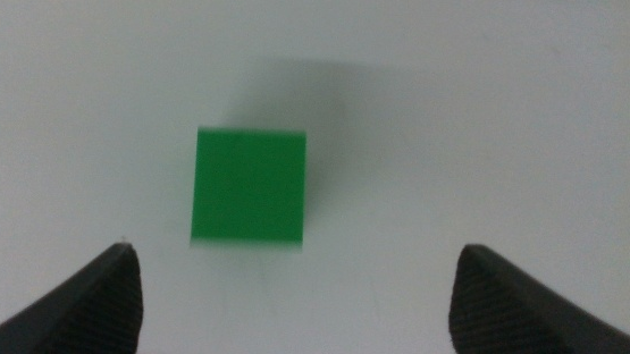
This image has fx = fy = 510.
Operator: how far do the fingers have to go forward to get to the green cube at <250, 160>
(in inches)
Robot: 4.5 inches
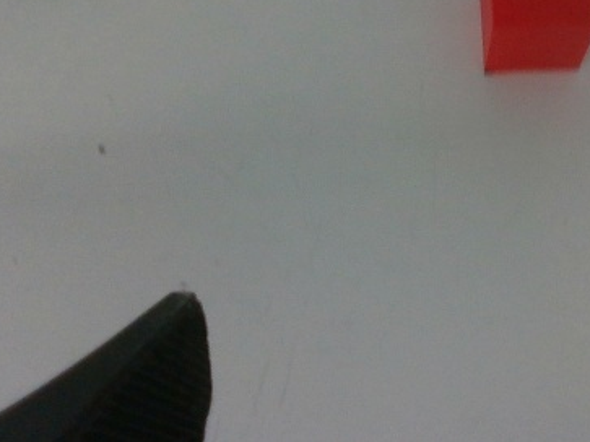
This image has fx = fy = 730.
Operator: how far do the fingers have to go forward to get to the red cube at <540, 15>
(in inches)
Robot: 9.8 inches
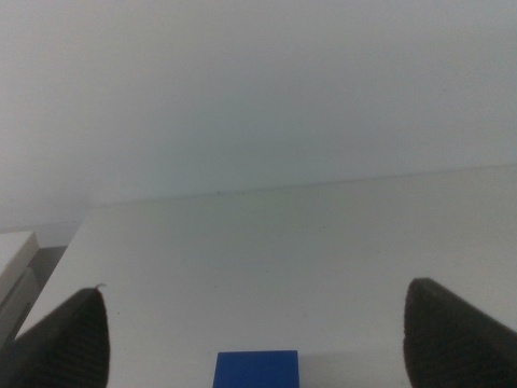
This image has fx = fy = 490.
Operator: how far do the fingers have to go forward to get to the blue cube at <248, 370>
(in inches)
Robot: 5.3 inches
